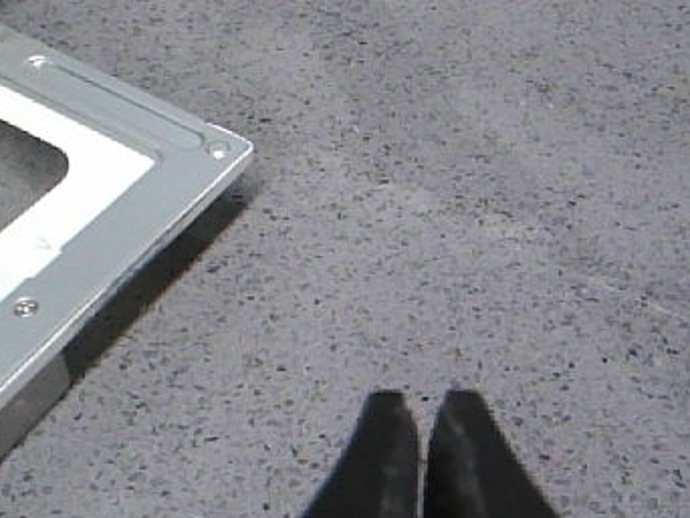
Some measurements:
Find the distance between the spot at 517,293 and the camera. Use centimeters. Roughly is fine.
32 centimeters.
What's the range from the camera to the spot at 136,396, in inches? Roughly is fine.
12 inches.
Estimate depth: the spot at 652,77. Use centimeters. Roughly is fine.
39 centimeters.
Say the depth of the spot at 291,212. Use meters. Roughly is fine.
0.34 meters.
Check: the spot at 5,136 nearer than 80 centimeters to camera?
Yes.
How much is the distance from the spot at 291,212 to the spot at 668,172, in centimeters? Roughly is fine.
14 centimeters.
